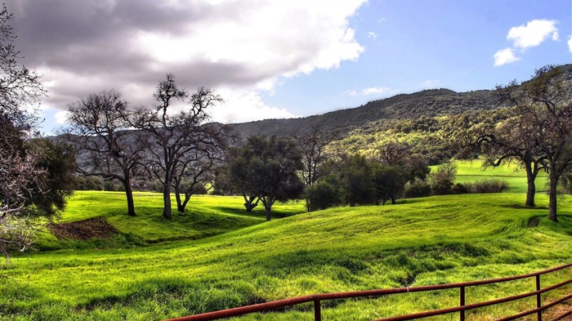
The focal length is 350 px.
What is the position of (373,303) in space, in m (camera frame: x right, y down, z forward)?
(2.91, 4.78, 11.69)

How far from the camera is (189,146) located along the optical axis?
45.6 meters

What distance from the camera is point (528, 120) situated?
111 ft

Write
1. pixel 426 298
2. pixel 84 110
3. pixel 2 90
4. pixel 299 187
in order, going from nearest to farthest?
1. pixel 2 90
2. pixel 426 298
3. pixel 84 110
4. pixel 299 187

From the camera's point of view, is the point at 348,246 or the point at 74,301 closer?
the point at 74,301

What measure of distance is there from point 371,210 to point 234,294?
28875 mm

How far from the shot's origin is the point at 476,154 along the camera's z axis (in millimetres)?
47156

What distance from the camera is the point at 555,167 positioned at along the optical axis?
1270 inches

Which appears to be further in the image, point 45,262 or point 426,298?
point 45,262

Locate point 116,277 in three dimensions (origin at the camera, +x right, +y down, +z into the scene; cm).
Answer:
(-735, 506, 1516)

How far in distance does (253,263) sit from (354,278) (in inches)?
202

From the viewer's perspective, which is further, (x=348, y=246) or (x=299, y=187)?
(x=299, y=187)

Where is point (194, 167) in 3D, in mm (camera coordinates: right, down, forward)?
(-13044, 1053, 50062)

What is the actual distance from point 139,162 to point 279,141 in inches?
1057

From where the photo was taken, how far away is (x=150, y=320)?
9.72 meters

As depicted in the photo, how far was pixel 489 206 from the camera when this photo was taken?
3997 centimetres

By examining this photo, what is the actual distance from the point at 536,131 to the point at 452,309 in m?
34.6

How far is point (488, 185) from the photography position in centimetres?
7412

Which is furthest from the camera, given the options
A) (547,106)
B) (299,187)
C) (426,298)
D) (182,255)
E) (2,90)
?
(299,187)

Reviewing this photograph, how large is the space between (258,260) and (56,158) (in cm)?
2592

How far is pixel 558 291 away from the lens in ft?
42.5

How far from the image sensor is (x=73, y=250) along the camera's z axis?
90.7ft

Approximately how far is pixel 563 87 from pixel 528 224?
537 inches
